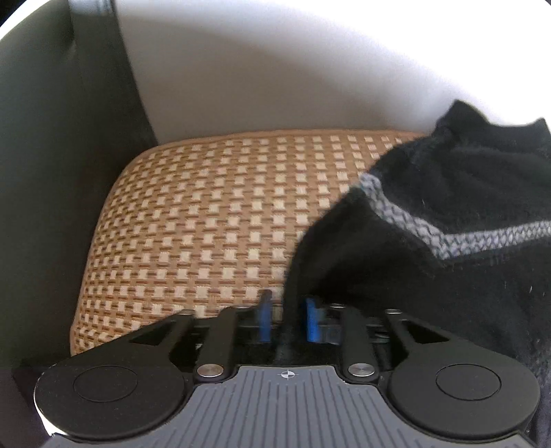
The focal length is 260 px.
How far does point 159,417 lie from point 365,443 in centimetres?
4.3

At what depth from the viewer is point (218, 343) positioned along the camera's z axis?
0.071m

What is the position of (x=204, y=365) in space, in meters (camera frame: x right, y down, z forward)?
(-0.020, 0.036, 0.060)

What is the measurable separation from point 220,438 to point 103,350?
1.81 inches

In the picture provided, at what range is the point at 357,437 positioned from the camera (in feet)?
0.123

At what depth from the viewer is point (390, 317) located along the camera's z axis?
0.085m

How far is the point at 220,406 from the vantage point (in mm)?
46

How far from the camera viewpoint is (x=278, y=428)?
41 millimetres

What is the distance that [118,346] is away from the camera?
0.060 meters

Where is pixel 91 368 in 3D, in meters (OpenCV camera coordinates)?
(-0.052, 0.038, 0.048)

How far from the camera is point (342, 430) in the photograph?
39mm

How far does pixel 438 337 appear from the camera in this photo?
0.225ft

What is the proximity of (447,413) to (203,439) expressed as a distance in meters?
0.054

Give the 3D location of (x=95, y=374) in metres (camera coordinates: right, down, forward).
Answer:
(-0.050, 0.038, 0.047)

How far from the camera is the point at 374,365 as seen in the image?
59mm

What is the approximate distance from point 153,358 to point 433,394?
0.073 metres

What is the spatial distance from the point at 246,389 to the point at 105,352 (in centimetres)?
4.4
